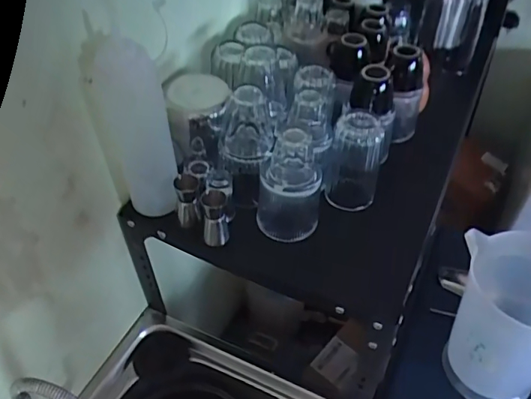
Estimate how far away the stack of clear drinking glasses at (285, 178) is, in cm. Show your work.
Opposite edges: (295, 128), (285, 242)
Physical size ≈ 14.8 cm
Apparent size = √((295 − 285)² + (242 − 128)²) = 114 px
Focal length ≈ 490 px
Distance = focal length × physical size ÷ apparent size = 490 × 14.8 ÷ 114 = 63.6 cm
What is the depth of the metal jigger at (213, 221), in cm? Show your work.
Opposite edges: (212, 190), (217, 247)
Physical size ≈ 7.4 cm
Apparent size = √((217 − 212)² + (247 − 190)²) = 57 px
Distance = focal length × physical size ÷ apparent size = 490 × 7.4 ÷ 57 = 63.6 cm
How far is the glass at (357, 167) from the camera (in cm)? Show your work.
Opposite edges: (363, 111), (345, 210)
Physical size ≈ 14.2 cm
Apparent size = √((363 − 345)² + (210 − 111)²) = 101 px
Distance = focal length × physical size ÷ apparent size = 490 × 14.2 ÷ 101 = 68.9 cm
